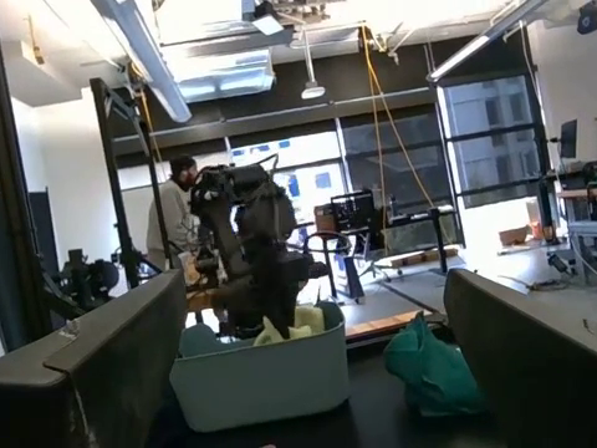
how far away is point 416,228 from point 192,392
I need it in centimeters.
501.8 cm
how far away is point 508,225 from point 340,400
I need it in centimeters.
548.8 cm
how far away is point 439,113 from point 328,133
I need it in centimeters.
148.7 cm
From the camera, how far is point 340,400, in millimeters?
589 mm
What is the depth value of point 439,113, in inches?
211.5 in
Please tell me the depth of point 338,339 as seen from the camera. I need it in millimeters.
579 mm
